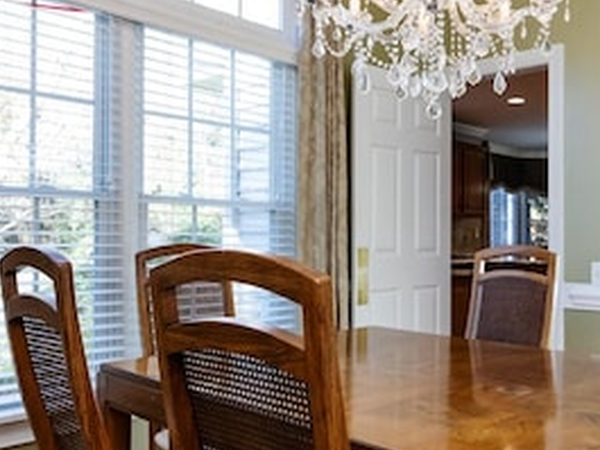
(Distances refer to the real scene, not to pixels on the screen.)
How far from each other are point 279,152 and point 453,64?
1.36 meters

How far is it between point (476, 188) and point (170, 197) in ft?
16.8

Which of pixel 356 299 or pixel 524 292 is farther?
pixel 356 299

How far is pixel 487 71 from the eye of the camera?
363 centimetres

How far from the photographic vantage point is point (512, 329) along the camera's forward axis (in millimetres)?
2339

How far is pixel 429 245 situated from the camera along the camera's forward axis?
3.82m

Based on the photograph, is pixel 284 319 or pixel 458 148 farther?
pixel 458 148

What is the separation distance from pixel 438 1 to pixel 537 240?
7498 mm

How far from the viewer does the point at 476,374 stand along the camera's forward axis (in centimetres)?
168

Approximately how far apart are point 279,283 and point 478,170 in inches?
274

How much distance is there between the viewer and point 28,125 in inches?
104

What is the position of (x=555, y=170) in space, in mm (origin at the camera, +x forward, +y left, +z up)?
(3306, -1357, 288)

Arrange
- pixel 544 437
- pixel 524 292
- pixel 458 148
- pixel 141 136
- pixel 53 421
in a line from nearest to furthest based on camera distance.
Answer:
1. pixel 544 437
2. pixel 53 421
3. pixel 524 292
4. pixel 141 136
5. pixel 458 148

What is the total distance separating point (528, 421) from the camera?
1.26m

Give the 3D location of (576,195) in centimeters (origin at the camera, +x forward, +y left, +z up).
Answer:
(322, -144, 15)

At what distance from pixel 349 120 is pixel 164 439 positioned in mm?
1969

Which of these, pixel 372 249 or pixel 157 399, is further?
pixel 372 249

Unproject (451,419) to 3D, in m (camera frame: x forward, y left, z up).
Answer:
(1.29, -0.31, -0.39)

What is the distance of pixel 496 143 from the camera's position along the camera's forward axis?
793cm

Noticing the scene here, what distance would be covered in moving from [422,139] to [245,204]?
1.17 m

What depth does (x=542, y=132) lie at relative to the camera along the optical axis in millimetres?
7140

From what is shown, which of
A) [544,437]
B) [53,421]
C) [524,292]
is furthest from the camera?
[524,292]

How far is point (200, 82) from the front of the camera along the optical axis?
3093 mm
